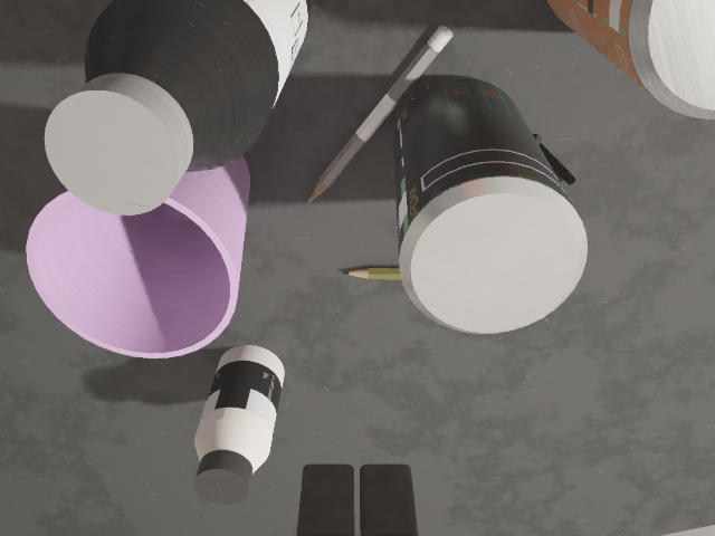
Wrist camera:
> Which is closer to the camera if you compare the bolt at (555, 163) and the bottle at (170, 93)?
The bottle, I think.
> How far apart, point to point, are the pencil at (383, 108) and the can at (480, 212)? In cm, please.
About 11.9 centimeters apart.
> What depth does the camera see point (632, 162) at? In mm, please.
Approximately 322 millimeters.
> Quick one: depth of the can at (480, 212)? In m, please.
Roughly 0.204 meters.
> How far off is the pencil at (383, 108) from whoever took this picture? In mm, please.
303 millimeters or so.
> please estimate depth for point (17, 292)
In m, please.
Looks like 0.381 meters.
